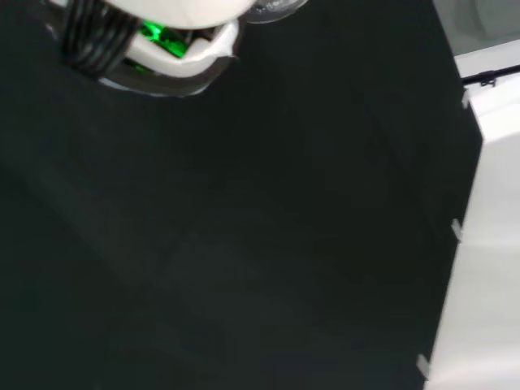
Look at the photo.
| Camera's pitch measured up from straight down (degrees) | 49 |
